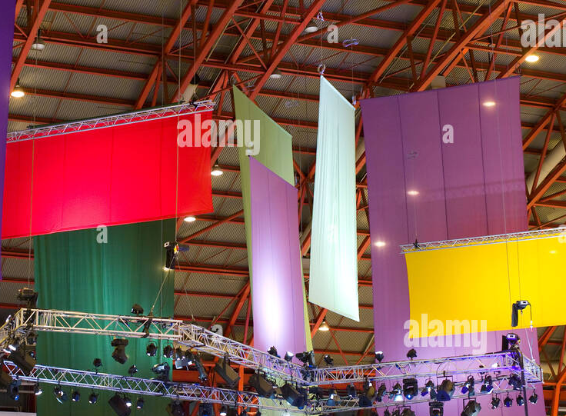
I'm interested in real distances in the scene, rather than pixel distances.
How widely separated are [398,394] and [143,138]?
23.0 feet

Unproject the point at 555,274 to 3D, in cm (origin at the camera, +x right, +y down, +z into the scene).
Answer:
(465, 114, 1846)

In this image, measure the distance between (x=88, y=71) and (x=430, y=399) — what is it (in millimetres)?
10957

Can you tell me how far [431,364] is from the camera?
1913 centimetres

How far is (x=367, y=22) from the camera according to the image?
82.5ft

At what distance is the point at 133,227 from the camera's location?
18849mm

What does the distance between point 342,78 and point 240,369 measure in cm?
785

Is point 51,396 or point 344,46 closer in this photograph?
point 51,396

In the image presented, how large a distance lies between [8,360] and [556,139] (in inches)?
751

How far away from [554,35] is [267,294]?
12637mm

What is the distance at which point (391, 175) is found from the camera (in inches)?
746

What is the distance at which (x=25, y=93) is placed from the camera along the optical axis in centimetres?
2444

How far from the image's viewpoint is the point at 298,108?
1077 inches

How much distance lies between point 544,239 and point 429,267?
6.57 ft

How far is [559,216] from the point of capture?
3324cm

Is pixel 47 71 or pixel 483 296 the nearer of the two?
pixel 483 296

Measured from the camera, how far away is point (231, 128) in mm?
25575

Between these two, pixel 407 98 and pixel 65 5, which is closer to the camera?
pixel 407 98

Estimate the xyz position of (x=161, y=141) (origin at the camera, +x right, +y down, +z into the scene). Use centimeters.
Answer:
(-191, -104, 1650)

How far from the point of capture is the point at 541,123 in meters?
29.5

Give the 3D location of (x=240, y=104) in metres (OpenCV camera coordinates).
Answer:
(-0.65, -1.57, 16.10)
